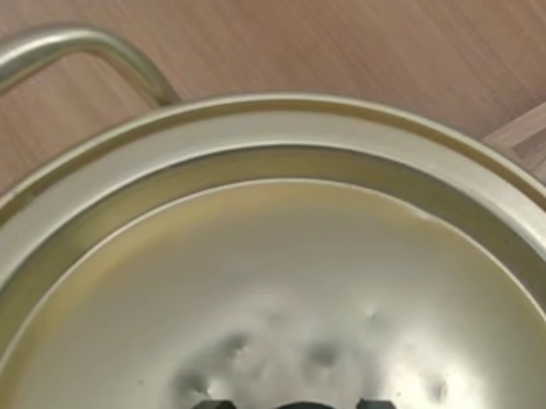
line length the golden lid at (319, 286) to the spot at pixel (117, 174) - 4.9 cm
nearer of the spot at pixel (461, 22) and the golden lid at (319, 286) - the golden lid at (319, 286)
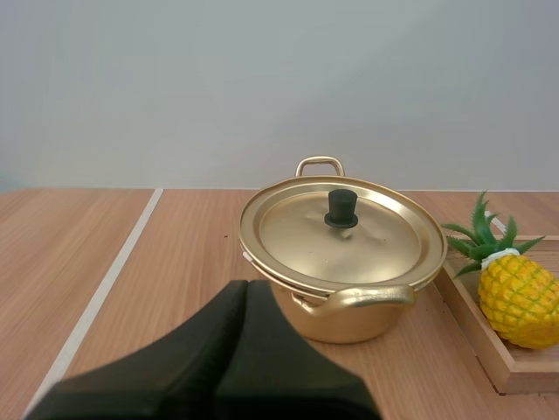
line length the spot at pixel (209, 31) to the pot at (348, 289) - 33.2 cm
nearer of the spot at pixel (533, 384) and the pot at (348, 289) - the pot at (348, 289)
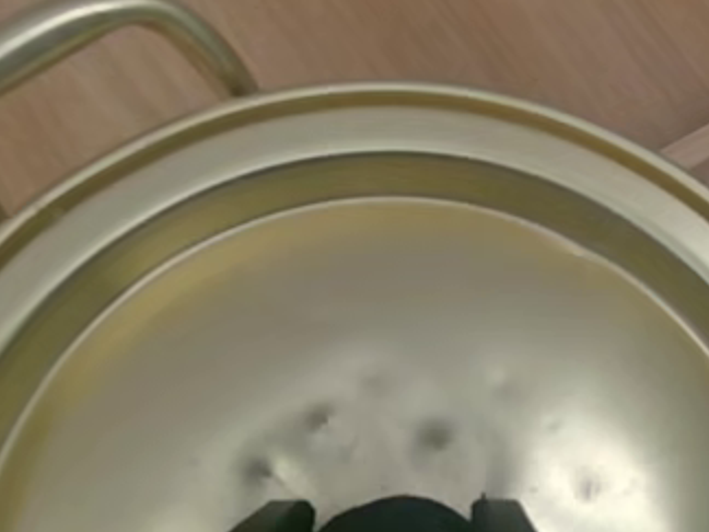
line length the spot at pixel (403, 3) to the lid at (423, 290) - 13.3 cm
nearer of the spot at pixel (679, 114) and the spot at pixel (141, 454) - the spot at pixel (141, 454)
